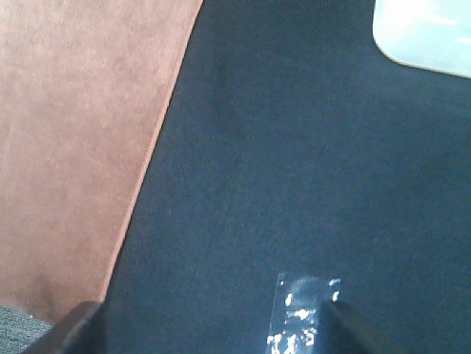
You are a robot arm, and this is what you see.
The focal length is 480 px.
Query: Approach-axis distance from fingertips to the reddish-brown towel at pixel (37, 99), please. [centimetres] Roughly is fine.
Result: About 30 cm along the axis.
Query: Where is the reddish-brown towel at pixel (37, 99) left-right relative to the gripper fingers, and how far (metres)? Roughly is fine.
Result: Roughly 0.13 m to the left for the reddish-brown towel at pixel (37, 99).
